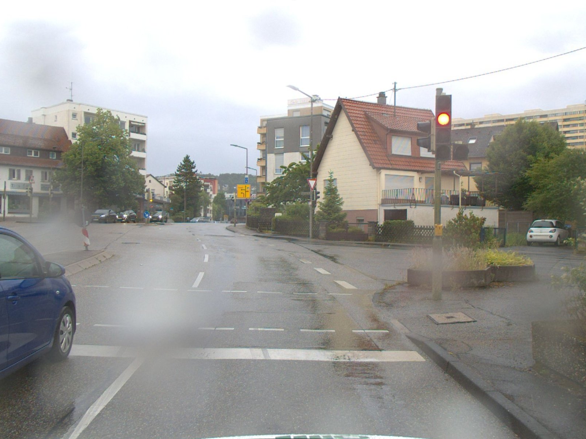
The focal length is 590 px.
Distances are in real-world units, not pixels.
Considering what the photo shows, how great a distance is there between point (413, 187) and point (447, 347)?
33.1m

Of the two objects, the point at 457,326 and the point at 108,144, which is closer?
the point at 457,326

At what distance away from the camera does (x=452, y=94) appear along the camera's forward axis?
1009 cm

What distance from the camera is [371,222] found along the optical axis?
111ft

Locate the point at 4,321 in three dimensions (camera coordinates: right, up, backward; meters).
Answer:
(-2.27, -0.76, -4.64)

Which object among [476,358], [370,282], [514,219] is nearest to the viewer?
[476,358]

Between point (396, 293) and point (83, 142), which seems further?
point (83, 142)

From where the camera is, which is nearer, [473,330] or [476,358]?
[476,358]

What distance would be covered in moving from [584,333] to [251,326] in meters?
4.48

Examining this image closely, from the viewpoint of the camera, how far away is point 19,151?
78134mm

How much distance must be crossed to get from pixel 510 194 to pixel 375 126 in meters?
13.0

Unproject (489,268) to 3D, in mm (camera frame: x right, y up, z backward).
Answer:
(3832, -912, -11571)

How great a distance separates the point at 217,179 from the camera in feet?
219

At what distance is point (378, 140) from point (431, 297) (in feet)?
96.2

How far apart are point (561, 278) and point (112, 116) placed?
77.2 meters

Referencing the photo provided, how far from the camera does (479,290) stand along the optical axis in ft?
36.4

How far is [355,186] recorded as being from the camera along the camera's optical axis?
130ft

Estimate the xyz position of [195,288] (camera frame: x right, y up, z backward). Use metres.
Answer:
(-2.01, -1.35, -12.24)

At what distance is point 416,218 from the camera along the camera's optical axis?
35.0 meters

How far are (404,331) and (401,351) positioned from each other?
1.20 meters

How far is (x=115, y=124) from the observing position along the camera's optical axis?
255 ft

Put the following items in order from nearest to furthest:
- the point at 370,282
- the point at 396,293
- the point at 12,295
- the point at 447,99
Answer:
the point at 12,295 < the point at 447,99 < the point at 396,293 < the point at 370,282

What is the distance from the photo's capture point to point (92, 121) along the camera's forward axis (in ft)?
258
